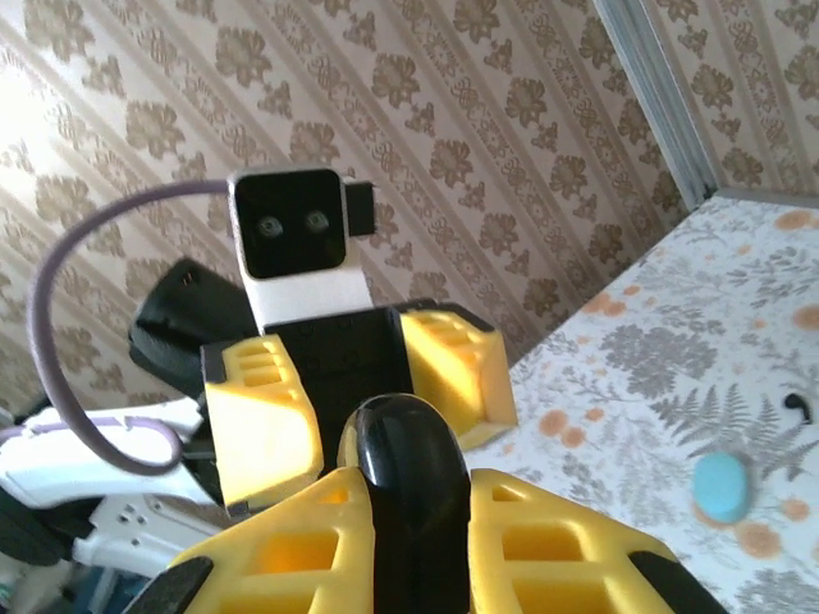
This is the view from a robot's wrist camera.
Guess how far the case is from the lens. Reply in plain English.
That's 428 millimetres.
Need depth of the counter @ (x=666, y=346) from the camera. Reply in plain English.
Roughly 616 millimetres from the viewpoint.
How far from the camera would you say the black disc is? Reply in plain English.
About 82 millimetres from the camera.
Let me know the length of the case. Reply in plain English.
around 61 millimetres
